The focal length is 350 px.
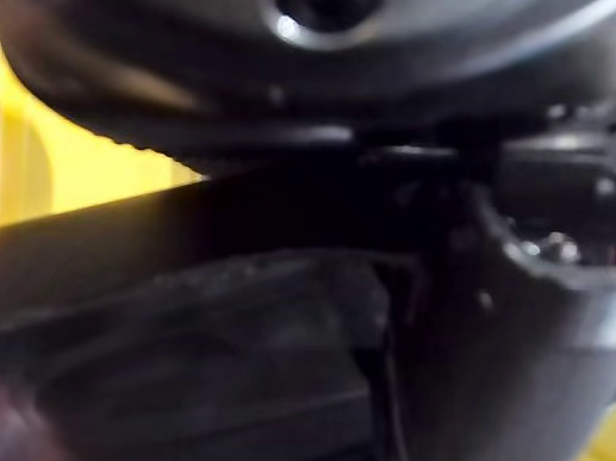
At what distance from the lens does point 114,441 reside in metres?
0.078

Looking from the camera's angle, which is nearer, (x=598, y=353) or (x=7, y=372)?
(x=598, y=353)

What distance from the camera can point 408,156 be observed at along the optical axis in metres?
0.058

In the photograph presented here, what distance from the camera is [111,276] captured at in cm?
5.4

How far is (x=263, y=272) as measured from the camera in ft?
0.261

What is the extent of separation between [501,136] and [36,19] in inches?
2.55

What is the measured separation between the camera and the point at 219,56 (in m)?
0.048

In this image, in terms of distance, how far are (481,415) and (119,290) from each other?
2.22 inches

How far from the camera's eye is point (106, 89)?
53mm

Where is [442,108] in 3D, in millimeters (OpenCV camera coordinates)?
(19, -17, 49)

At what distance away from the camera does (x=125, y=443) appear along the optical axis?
0.260ft

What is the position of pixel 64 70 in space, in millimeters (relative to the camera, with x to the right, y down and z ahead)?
(-34, -22, 53)

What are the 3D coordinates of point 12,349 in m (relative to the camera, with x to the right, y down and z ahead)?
(-0.056, 0.023, 0.069)

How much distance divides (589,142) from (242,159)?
5.3 cm

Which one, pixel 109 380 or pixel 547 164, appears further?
pixel 109 380

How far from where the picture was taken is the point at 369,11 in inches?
1.73

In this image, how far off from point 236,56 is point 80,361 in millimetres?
67

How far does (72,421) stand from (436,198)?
86mm

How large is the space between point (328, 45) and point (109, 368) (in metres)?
0.074

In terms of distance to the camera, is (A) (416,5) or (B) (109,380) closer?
(A) (416,5)

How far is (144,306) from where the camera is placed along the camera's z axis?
2.82 inches
